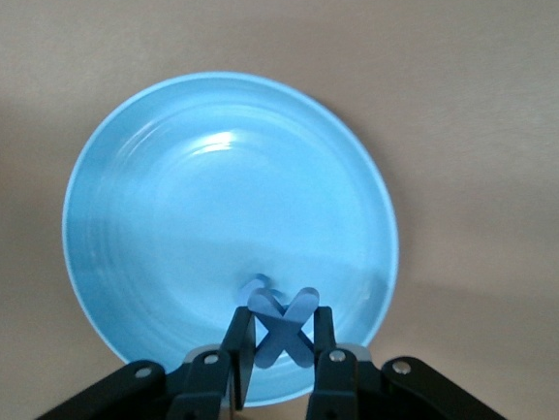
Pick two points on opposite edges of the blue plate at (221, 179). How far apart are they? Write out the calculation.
True size: about 19.4 cm
Opposite edges: (63, 237), (387, 195)
Size in the image = sqrt((387 - 63)^2 + (237 - 195)^2) = 327 px
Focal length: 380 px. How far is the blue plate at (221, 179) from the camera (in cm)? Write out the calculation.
Depth = focal length * true size / size in the image = 380 * 19.4 / 327 = 22.5 cm
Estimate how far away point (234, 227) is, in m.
0.232
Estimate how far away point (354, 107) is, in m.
0.220
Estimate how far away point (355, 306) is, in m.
0.221
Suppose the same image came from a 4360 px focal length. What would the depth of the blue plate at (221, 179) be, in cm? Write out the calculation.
Depth = focal length * true size / size in the image = 4360 * 19.4 / 327 = 258.7 cm
